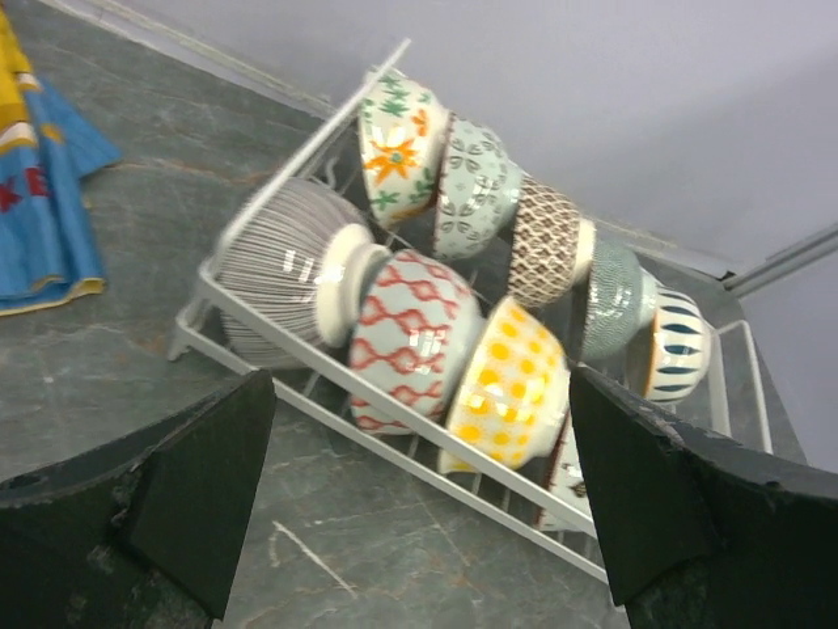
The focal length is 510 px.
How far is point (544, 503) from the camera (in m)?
0.29
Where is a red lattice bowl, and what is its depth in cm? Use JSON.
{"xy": [409, 334], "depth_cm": 26.5}
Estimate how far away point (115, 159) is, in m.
0.35
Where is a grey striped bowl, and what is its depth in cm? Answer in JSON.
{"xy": [275, 256], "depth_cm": 24.7}
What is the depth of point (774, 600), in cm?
6.4
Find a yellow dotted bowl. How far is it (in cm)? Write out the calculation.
Pixel: (513, 380)
Edges: (488, 453), (545, 329)
Apparent size = √((545 - 488)² + (453 - 329)²) = 136 px
Real size ≈ 7.9 cm
Distance = focal length × real size / apparent size = 510 × 7.9 / 136 = 29.6 cm
